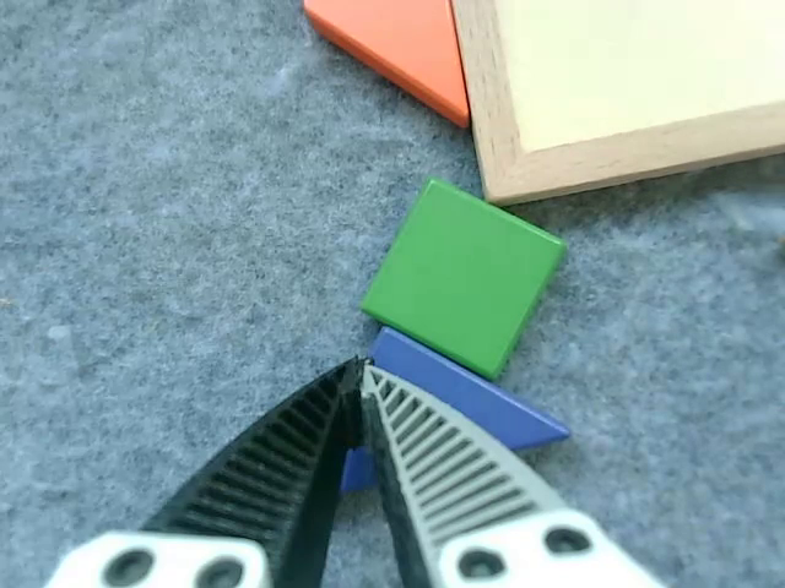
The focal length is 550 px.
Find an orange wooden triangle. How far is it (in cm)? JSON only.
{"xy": [405, 37], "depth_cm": 13.1}
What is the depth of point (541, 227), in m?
0.133
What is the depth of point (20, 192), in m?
0.152
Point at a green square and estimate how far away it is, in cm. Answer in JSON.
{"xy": [467, 268], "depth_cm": 12.5}
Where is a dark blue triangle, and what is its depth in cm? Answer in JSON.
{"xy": [521, 428], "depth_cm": 12.1}
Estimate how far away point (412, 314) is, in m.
0.126
